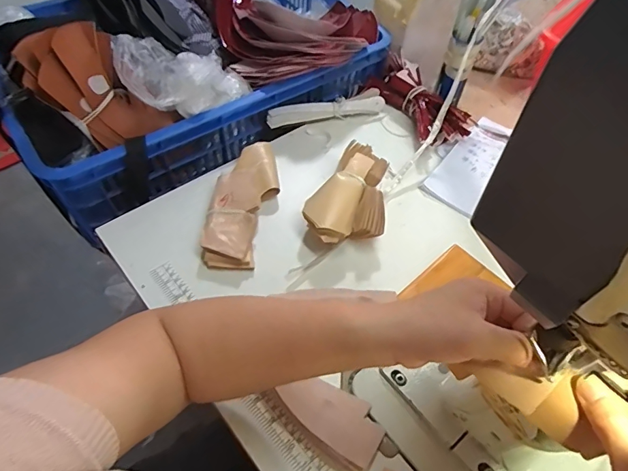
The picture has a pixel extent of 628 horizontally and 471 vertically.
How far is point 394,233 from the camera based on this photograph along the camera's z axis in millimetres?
578

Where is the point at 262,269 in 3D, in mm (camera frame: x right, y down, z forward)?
(-63, 41, 526)

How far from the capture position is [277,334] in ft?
1.065

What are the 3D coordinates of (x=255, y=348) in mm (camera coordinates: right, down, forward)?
(-45, 86, 326)

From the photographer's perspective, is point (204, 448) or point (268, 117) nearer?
point (204, 448)

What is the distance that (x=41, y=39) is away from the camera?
492mm

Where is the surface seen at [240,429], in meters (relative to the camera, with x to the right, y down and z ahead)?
(-0.072, 0.189, 0.415)

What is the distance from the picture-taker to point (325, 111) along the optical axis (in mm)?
682

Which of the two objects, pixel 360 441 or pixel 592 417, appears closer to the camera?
pixel 592 417

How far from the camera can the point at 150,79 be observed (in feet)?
1.889

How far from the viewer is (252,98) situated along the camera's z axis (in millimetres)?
626

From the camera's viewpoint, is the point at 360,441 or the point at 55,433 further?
the point at 360,441

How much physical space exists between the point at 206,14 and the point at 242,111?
266 mm

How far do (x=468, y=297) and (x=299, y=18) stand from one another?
21.67 inches

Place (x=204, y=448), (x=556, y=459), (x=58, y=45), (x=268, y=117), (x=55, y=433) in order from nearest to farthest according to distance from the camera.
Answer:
(x=55, y=433) → (x=556, y=459) → (x=58, y=45) → (x=204, y=448) → (x=268, y=117)

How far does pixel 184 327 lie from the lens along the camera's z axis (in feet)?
1.134

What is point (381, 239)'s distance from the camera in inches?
22.21

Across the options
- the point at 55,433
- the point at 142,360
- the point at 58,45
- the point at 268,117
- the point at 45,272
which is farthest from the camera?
the point at 45,272

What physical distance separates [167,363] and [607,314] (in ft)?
0.928

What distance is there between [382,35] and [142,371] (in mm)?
652

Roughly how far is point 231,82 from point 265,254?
0.918 ft

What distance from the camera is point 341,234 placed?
52.1 centimetres

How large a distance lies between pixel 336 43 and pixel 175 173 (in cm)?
31.2
